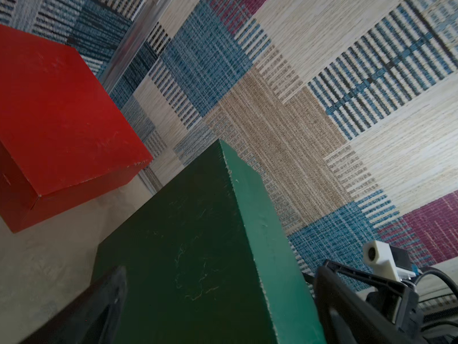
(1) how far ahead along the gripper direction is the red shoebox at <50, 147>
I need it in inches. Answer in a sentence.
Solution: The red shoebox at <50, 147> is 8.9 inches ahead.
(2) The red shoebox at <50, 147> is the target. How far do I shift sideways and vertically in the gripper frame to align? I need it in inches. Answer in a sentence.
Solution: Move 10.7 inches left and 1.0 inches down.
